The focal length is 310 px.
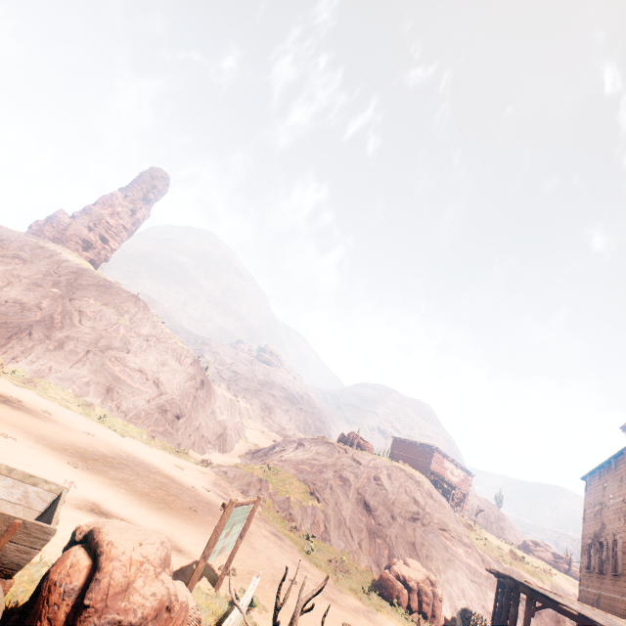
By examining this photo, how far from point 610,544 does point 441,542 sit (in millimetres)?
12912

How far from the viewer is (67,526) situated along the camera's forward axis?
290 inches

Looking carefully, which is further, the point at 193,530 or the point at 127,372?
the point at 127,372

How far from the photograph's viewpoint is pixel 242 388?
64.5 metres

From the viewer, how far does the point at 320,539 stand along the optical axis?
22000mm

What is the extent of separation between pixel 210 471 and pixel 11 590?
71.3 ft

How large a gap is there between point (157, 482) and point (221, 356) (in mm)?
56820

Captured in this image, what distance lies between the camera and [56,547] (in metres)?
6.51

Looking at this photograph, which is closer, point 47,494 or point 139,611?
point 139,611

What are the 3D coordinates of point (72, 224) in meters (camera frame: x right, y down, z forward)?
(-42.29, -15.59, 55.12)

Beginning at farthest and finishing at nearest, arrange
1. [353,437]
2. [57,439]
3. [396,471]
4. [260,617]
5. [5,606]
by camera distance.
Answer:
1. [353,437]
2. [396,471]
3. [57,439]
4. [260,617]
5. [5,606]

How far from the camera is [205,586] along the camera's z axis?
8.17 meters

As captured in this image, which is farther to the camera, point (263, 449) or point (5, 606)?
point (263, 449)

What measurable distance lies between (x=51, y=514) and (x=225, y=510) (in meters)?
3.17

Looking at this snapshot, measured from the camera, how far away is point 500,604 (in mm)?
17219

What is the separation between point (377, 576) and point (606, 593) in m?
12.2

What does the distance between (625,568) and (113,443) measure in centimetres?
2613

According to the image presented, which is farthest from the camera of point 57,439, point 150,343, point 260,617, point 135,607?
point 150,343

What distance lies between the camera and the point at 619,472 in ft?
51.7

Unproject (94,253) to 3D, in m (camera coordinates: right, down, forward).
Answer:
(-40.77, -11.04, 58.38)

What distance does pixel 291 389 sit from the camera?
231 ft

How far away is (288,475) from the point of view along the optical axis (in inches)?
1085

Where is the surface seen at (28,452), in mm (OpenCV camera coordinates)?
(-9844, 4829, 10844)
